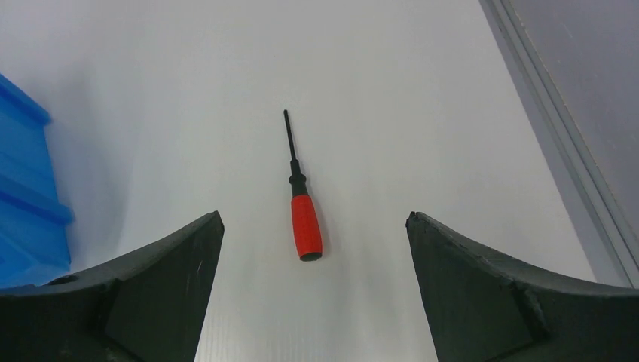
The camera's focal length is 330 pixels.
If someone behind the camera can't find the metal frame rail at 561,128, should I say check to the right or left of the screwdriver at 305,219? Return JSON.
Answer: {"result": "right"}
If I nudge the screwdriver at 305,219 closer to the metal frame rail at 561,128, which way does it travel in the photo, right or left? Return JSON.
Answer: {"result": "right"}
